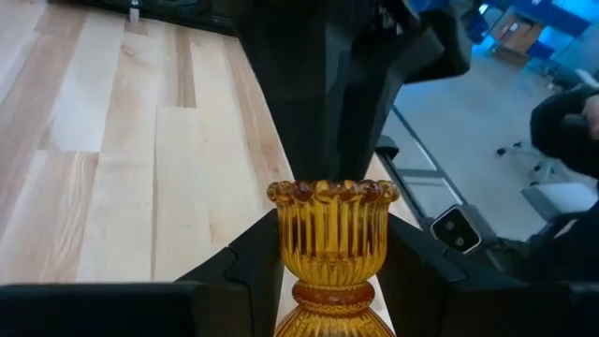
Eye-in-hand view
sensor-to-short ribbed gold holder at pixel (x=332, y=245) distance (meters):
0.08
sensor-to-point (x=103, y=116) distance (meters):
0.33
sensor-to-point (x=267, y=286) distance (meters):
0.07
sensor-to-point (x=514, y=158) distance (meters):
2.89
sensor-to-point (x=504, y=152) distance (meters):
2.92
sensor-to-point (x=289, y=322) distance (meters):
0.09
